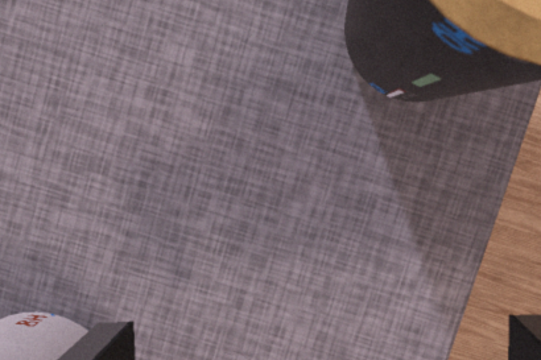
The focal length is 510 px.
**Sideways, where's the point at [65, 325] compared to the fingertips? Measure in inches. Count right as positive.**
-3.8

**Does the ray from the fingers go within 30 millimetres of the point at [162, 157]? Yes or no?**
No.

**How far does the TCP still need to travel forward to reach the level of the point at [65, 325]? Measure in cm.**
5.0

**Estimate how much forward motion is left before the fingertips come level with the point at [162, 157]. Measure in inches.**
2.3

